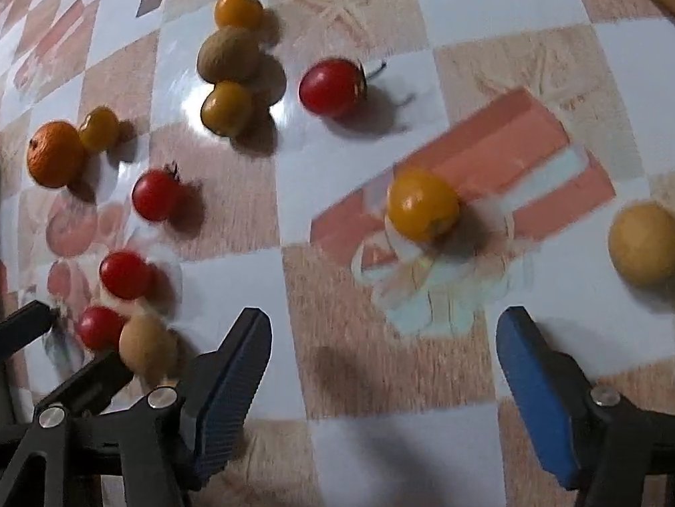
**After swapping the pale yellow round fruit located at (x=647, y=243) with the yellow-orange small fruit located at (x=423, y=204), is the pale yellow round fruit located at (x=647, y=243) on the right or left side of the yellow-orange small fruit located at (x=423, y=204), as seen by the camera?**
Left.

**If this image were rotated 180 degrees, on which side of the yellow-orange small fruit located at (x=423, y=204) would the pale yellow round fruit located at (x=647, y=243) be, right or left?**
Left.

